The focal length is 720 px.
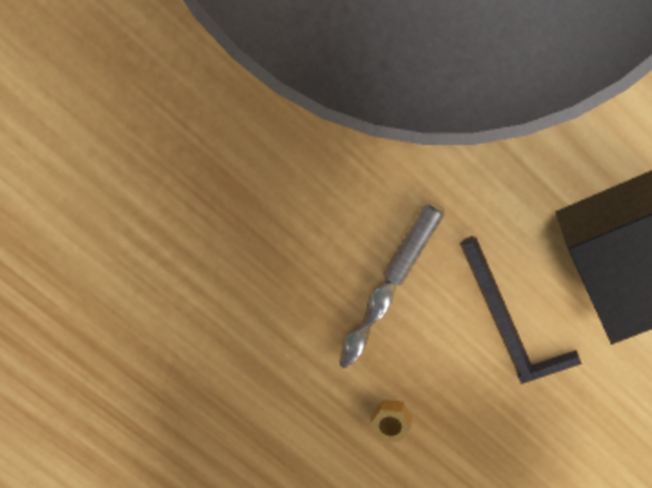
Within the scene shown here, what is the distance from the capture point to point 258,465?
281mm

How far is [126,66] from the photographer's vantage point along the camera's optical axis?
23.4 centimetres

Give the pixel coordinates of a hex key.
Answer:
[507, 323]

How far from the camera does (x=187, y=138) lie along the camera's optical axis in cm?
23.8

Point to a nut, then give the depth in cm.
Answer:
[385,429], 26.0 cm

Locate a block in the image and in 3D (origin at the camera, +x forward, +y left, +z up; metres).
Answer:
[638, 256], at (0.189, -0.086, -0.004)

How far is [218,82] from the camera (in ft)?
0.754

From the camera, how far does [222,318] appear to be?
0.260m
